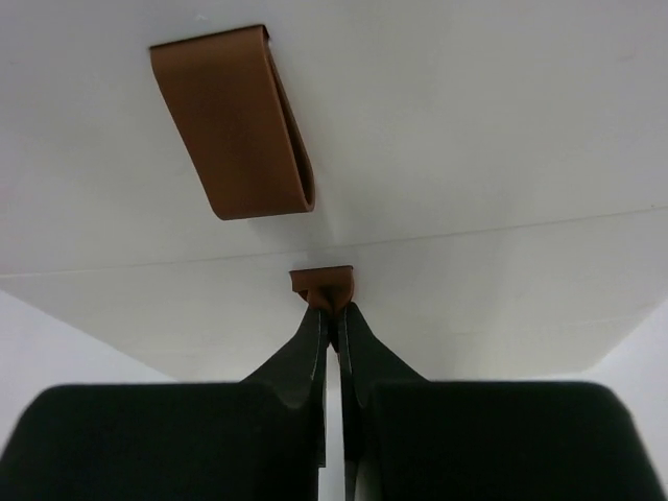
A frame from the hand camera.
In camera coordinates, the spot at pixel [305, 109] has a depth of 8.2 cm.
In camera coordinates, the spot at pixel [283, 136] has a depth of 7.9 cm.
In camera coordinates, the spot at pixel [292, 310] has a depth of 15.3 cm.
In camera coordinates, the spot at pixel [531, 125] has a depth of 8.4 cm.
